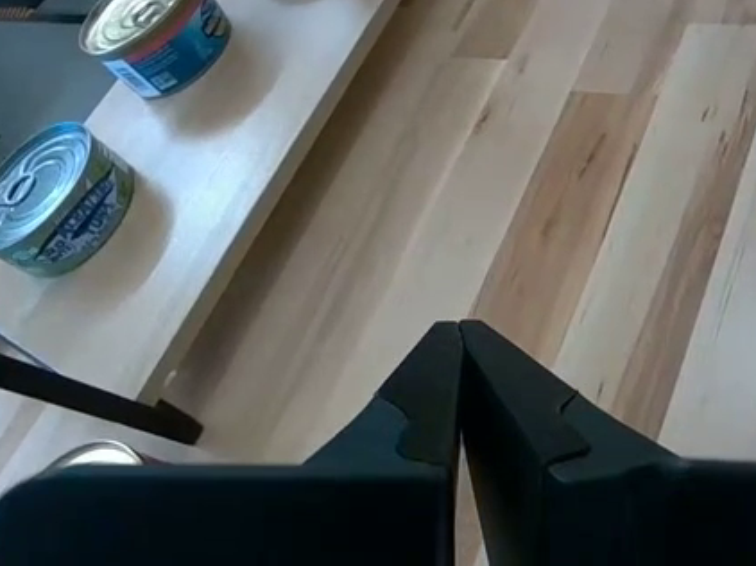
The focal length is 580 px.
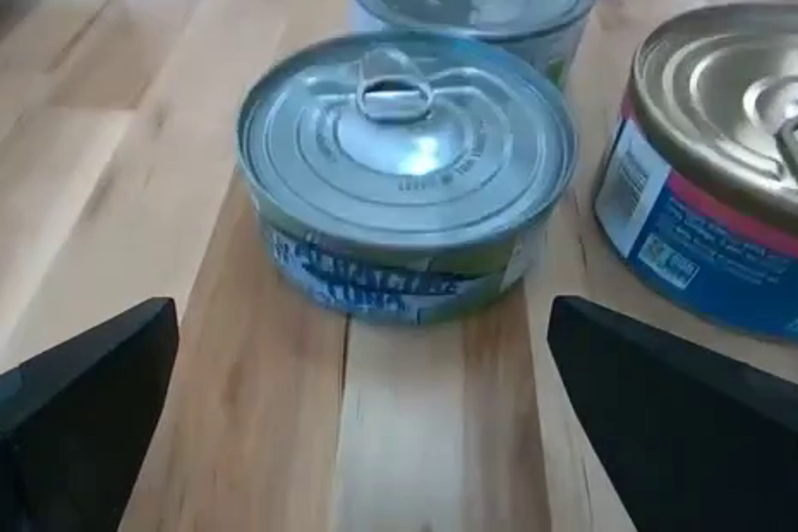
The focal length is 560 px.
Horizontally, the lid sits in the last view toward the right.
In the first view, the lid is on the left.
